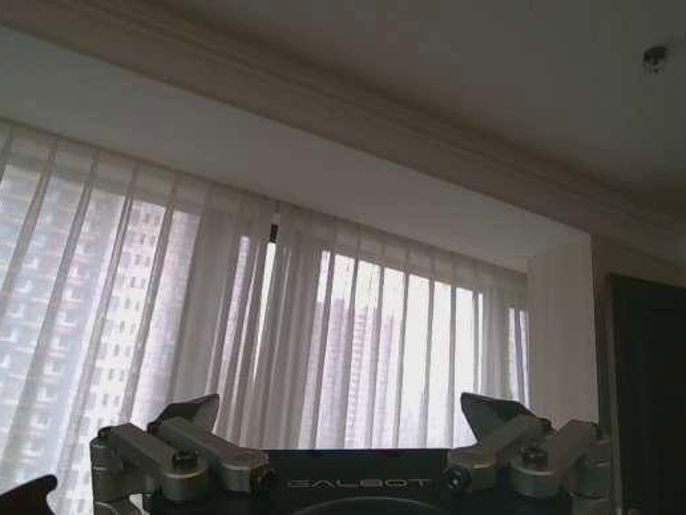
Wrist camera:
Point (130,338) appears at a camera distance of 232 centimeters.
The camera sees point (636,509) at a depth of 209 centimeters.
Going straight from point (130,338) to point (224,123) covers 106 centimeters.
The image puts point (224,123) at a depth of 201 centimeters.
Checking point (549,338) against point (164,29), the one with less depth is point (164,29).
